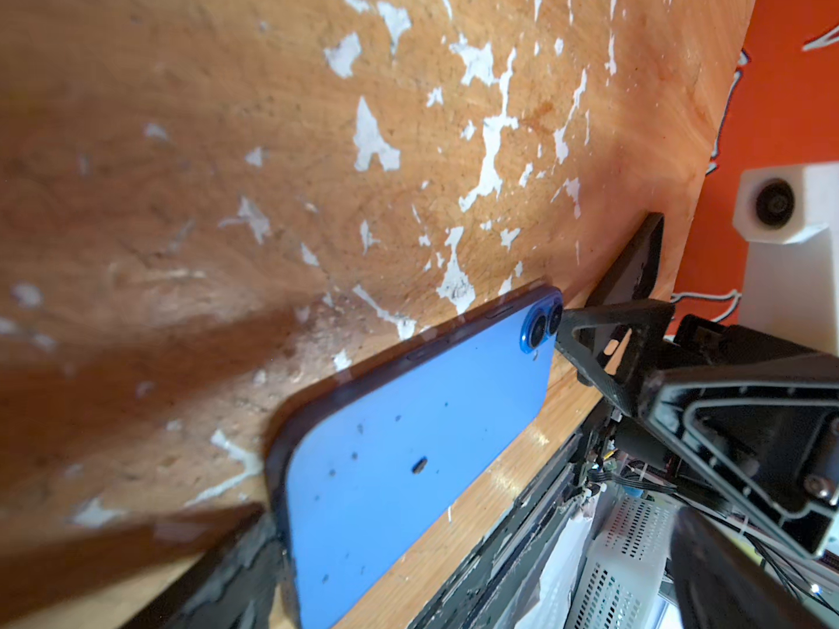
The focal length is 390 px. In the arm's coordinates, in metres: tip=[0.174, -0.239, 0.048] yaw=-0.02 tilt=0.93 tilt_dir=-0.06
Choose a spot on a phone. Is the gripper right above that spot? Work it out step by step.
Phone: pixel (412, 459)
Spot straight below the gripper: (370, 463)
Offset right in the picture ≈ 0.015 m
Offset up in the picture ≈ -0.012 m
Picture right, in the arm's axes = (cos(yaw), sin(yaw)) = (cos(-0.02), sin(-0.02)) = (1.000, -0.020)
Picture up, in the arm's axes = (-sin(yaw), cos(yaw)) = (0.020, 1.000)
Move = offset right × picture right + offset up × picture up = 0.015 × (1.000, -0.020) + (-0.012) × (0.020, 1.000) = (0.015, -0.012) m
Target = tip + move = (0.174, -0.239) + (0.015, -0.012) = (0.189, -0.251) m
Distance to move = √(0.015² + (-0.012)²) = 0.019 m
Lined up (within 0.02 m)? 0.019 < 0.02, so yes
